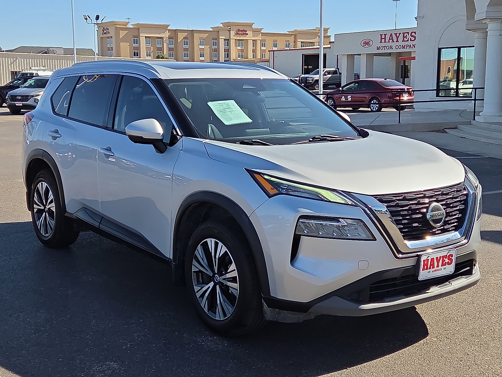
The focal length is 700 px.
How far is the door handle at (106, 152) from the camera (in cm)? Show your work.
Endpoints: (99, 151), (112, 151)
True size ≈ 9.6 cm
Size in pixels = 112 - 99 = 13 px
Distance from the camera = focal length × true size / size in pixels = 700 × 9.6 / 13 = 516.9 cm
